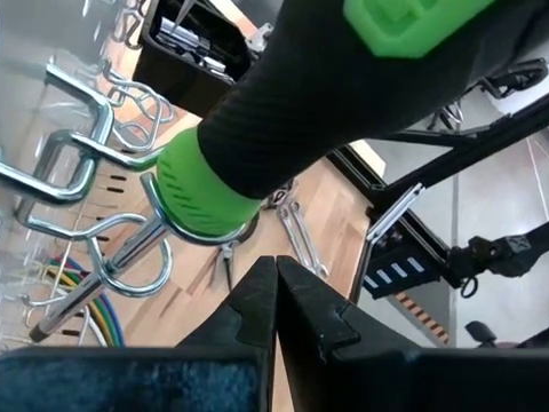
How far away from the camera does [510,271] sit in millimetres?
794

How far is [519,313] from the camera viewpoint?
2.986m

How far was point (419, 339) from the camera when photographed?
204.5 cm

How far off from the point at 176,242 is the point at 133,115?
0.194 metres

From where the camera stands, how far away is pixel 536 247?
76.5cm

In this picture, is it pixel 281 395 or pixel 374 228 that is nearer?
pixel 281 395

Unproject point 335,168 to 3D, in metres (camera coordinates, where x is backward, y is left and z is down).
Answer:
(-0.809, -0.130, -0.080)

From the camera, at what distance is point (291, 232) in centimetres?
62.5

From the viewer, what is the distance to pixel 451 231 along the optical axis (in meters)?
2.904

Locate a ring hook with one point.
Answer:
[134, 258]

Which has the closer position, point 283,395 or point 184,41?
point 184,41

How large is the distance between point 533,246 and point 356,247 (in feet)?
1.180

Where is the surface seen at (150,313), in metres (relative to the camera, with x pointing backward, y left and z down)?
(-0.413, 0.142, 0.123)

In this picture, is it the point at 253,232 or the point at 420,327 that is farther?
the point at 420,327

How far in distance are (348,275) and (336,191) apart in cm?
18.2

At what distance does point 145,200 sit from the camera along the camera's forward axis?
18.67 inches

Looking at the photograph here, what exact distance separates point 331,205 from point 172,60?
1.597ft

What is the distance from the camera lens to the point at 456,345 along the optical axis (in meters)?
2.247

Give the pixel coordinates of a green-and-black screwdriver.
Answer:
(221, 184)
